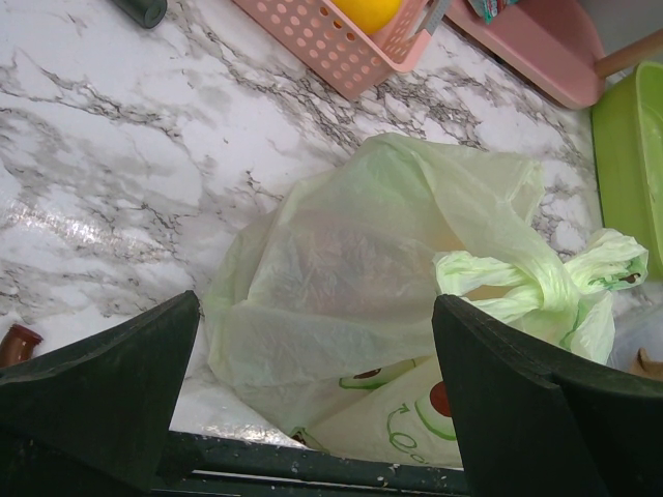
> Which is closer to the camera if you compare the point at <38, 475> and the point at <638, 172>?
point at <38, 475>
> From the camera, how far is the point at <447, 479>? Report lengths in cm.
43.4
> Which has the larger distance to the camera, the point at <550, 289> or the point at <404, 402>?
point at <404, 402>
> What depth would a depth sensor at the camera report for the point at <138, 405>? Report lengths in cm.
10.1
